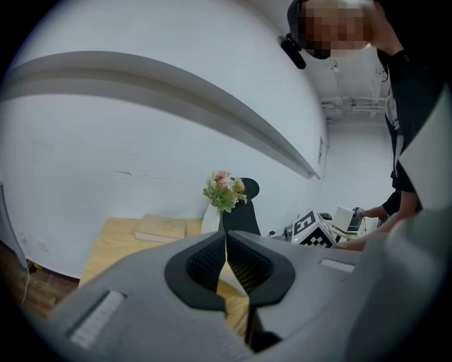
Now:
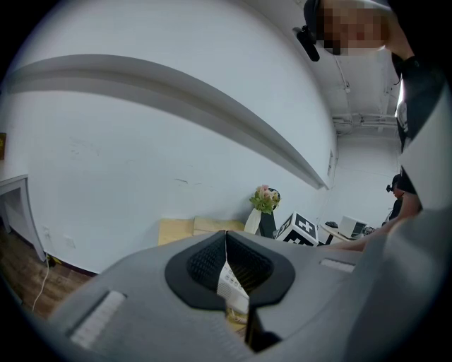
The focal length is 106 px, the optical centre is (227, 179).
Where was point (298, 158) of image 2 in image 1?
[282, 142]
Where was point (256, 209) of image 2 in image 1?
[212, 205]
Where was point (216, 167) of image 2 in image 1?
[166, 153]
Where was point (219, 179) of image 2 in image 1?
[172, 168]
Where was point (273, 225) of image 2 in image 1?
[253, 223]
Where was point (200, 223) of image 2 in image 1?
[147, 223]
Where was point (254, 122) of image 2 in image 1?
[213, 94]
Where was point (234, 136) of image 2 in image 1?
[190, 114]
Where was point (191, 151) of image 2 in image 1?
[133, 136]
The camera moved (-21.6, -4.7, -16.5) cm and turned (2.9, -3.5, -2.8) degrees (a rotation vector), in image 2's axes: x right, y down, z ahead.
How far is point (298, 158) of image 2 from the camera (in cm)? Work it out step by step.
Match in image 1: (282, 142)
Lens distortion: too large to triangulate
Depth by eye: about 111.3 cm
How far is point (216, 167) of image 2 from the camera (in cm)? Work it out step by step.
Match in image 1: (166, 153)
Lens distortion: too large to triangulate
Depth by eye: about 71.5 cm
